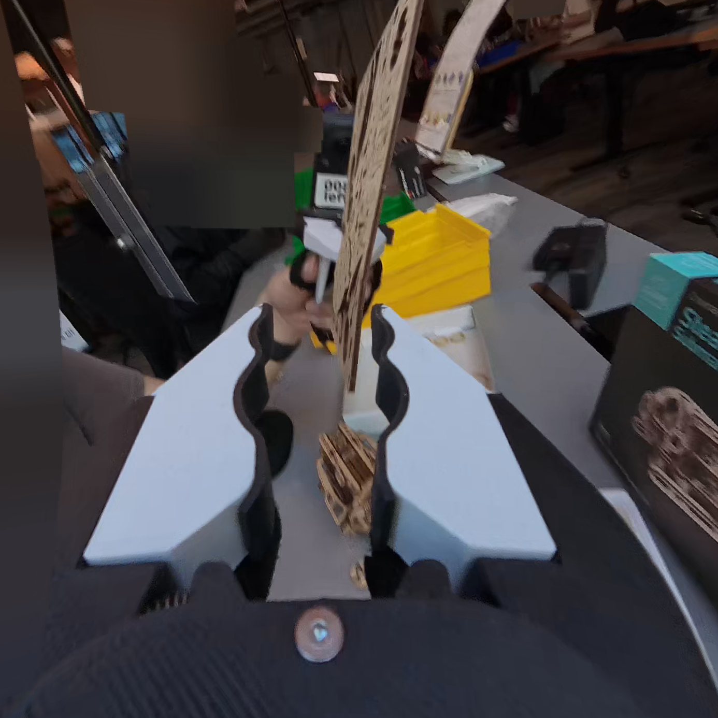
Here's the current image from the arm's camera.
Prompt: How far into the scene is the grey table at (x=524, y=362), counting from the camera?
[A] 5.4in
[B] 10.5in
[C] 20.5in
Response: C

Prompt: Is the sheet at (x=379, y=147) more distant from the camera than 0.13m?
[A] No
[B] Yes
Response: B

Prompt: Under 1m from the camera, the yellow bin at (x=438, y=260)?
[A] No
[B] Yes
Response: B

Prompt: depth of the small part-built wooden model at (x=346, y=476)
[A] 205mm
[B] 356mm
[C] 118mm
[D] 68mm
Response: B

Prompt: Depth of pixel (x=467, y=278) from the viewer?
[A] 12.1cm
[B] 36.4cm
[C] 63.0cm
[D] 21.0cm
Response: C

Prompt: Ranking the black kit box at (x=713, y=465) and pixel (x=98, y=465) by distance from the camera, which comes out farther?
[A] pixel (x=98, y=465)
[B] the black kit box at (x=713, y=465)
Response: B

